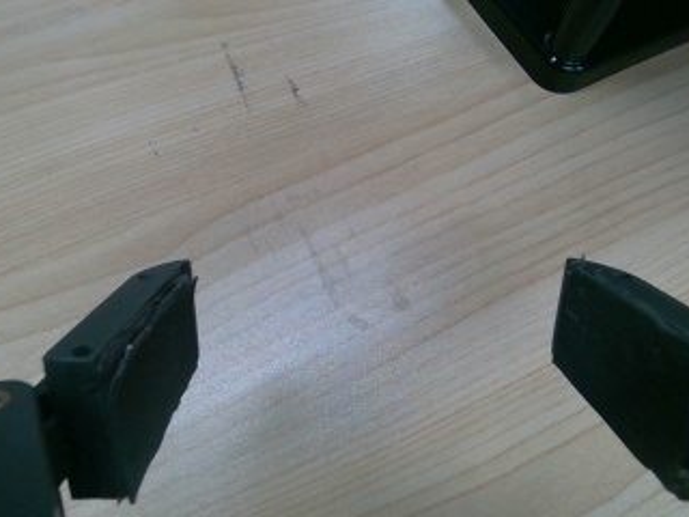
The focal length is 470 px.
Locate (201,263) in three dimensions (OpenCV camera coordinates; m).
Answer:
(-0.052, 0.002, 0.169)

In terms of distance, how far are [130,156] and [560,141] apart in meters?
0.173

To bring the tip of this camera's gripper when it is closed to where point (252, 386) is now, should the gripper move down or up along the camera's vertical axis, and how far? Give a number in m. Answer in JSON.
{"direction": "down", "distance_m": 0.035}

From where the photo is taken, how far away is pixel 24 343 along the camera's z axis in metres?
0.157

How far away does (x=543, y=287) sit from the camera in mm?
167

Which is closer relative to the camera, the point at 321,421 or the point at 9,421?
the point at 9,421

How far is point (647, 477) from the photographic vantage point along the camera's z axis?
5.72 inches

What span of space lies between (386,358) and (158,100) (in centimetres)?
14.2

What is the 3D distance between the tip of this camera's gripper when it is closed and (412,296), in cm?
5.5

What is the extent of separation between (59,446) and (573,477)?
0.143 meters

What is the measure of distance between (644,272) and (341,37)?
15.5 centimetres

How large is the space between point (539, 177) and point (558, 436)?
0.094 m

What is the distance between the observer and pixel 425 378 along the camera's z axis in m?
0.155

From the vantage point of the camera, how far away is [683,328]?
69 millimetres

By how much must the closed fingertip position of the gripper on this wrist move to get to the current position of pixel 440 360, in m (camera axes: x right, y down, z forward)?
(0.027, 0.027, 0.043)

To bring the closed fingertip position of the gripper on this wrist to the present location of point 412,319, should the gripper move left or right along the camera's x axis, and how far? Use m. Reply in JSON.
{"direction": "right", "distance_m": 0.018}

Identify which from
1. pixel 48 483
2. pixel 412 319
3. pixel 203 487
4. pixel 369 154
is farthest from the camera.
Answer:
pixel 369 154

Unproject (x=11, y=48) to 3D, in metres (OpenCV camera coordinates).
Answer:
(-0.151, -0.095, 0.204)

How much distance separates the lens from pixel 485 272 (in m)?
0.169

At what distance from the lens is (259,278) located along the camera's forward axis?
16.7 centimetres

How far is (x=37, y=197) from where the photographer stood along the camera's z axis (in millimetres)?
178

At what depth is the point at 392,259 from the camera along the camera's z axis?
170 mm

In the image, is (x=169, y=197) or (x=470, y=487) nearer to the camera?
(x=470, y=487)

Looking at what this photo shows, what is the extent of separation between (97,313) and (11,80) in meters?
0.185

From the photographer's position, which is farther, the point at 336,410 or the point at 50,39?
the point at 50,39

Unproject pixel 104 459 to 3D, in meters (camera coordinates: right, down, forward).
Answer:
(-0.035, 0.029, 0.066)

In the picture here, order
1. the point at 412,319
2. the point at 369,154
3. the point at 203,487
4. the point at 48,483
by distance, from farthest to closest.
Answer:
the point at 369,154 → the point at 412,319 → the point at 203,487 → the point at 48,483
